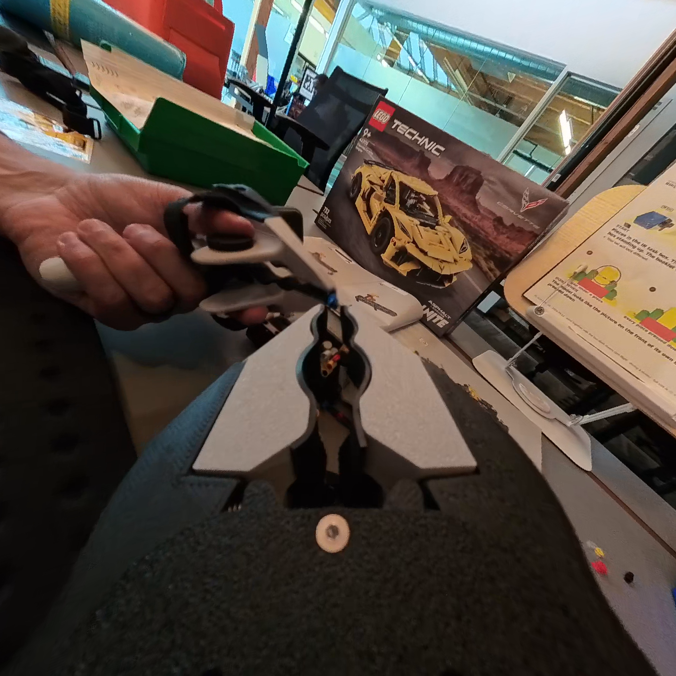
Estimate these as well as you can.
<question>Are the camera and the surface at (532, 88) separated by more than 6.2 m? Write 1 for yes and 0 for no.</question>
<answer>0</answer>
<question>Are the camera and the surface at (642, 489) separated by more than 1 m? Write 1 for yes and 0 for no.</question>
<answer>0</answer>
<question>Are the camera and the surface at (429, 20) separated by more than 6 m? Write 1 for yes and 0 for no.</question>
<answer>0</answer>
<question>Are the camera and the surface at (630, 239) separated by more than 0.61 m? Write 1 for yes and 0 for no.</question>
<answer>0</answer>
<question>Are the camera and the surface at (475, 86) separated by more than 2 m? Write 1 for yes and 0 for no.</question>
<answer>1</answer>
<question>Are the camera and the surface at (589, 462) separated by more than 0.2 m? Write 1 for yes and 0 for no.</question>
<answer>1</answer>
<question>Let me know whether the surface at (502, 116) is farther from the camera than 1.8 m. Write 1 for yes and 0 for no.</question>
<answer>1</answer>
